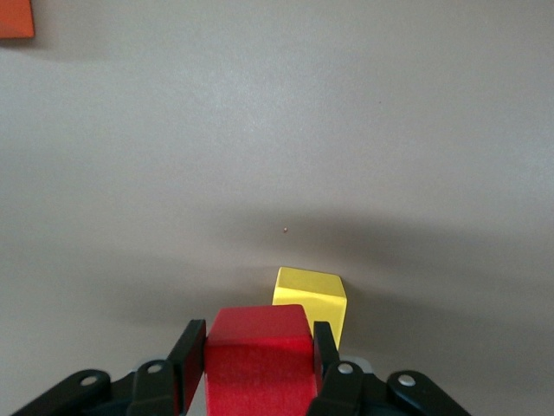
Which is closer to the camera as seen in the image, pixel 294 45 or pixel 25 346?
pixel 294 45

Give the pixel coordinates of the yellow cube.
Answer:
[312,300]

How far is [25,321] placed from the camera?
292 millimetres

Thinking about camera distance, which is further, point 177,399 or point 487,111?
point 487,111

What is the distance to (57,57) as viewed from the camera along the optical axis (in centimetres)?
25.7

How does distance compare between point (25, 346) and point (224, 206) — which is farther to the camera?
point (25, 346)

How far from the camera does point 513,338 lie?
273mm

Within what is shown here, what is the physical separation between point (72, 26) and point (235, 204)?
18.3 centimetres

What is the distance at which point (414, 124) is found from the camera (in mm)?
252

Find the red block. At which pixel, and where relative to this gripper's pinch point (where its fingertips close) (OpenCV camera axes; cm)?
(258, 365), offset (0.1, 0.4, -1.9)

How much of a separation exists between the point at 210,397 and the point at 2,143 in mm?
269

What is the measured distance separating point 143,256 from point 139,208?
0.040 meters

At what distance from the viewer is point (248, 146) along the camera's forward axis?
260 mm

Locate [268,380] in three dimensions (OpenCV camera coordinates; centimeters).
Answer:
(-0.5, 7.3, 14.5)

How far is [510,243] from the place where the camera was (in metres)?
0.262

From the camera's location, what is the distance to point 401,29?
0.242 metres

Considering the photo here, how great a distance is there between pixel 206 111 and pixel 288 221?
10.7 cm

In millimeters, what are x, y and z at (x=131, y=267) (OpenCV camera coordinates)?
(-125, 46, 280)

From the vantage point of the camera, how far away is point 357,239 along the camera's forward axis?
26.7 cm
